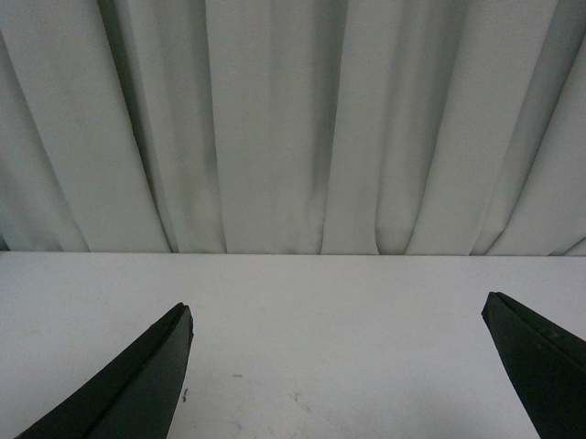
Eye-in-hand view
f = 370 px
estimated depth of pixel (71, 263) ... 54.2 cm
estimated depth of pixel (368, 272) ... 52.5 cm
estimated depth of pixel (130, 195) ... 48.7 cm
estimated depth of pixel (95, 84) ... 39.9 cm
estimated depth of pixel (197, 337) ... 42.1 cm
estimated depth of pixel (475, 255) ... 55.6 cm
